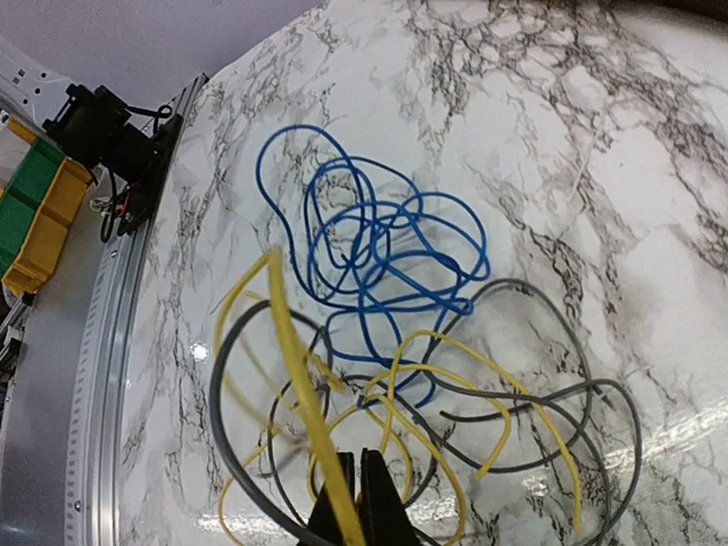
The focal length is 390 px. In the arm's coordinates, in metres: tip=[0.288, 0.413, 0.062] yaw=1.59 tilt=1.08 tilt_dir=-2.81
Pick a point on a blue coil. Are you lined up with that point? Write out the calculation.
Blue coil: pixel (370, 258)
Going straight down, the gripper lands at: (430, 471)
Error right in the image ~ -0.022 m
Error up in the image ~ 0.102 m
Image right, in the arm's axes = (cos(yaw), sin(yaw)) = (cos(1.59), sin(1.59)) = (-0.019, 1.000)
Image up, in the arm's axes = (-sin(yaw), cos(yaw)) = (-1.000, -0.019)
Move = error right * image right + error up * image up = -0.022 * (-0.019, 1.000) + 0.102 * (-1.000, -0.019) = (-0.102, -0.024) m
New position = tip + move = (0.288, 0.413) + (-0.102, -0.024) = (0.186, 0.389) m
Distance to move = sqrt((-0.102)**2 + (-0.024)**2) = 0.105 m
Lined up (within 0.02 m)? 0.105 >= 0.02, so no
